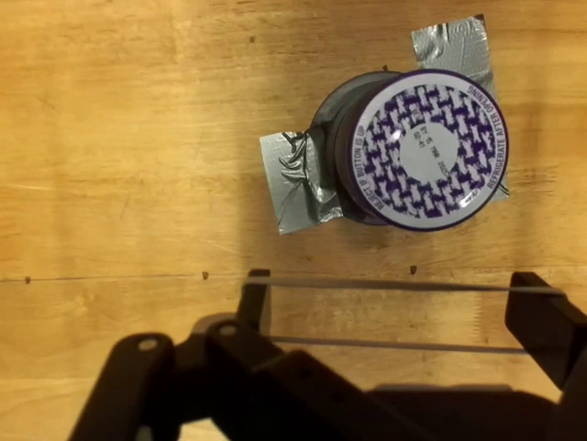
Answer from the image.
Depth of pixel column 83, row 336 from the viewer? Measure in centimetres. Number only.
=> 34.3
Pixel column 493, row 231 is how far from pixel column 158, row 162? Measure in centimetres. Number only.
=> 24.5
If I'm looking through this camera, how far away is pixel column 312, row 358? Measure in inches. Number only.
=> 3.8
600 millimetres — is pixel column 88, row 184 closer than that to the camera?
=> yep
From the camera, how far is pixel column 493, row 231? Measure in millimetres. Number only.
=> 319
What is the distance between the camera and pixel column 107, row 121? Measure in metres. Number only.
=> 0.318
